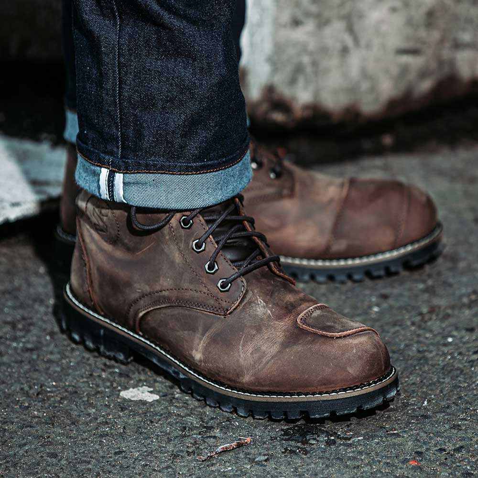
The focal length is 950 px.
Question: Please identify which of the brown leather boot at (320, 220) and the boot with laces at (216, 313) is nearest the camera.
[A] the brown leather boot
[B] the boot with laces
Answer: B

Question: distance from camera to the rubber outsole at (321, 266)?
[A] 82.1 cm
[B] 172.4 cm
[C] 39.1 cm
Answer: A

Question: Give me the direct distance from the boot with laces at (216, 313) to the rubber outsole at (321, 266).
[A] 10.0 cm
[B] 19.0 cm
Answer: B

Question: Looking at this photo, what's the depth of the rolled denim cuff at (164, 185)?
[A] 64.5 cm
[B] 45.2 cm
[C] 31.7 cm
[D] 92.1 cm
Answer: A

